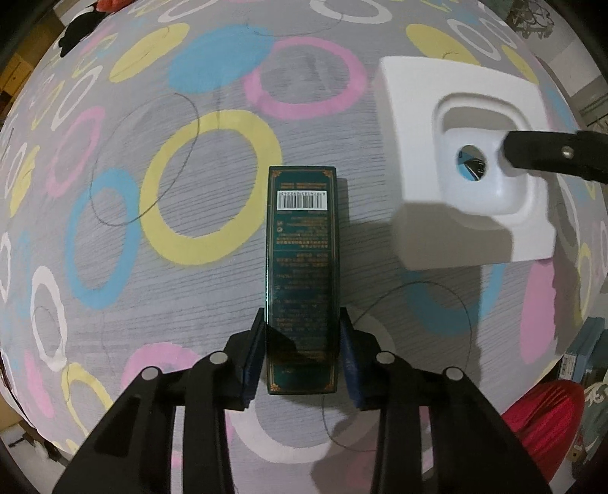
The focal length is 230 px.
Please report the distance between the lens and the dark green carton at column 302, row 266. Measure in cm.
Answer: About 10.9 cm from the camera.
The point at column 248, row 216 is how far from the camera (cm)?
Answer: 13.1 cm.
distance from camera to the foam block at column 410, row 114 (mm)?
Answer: Roughly 73 mm from the viewpoint.
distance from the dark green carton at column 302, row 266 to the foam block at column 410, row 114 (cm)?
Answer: 8.3 cm
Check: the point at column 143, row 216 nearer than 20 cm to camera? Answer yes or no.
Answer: Yes
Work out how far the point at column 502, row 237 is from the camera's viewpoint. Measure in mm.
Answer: Around 76 mm.
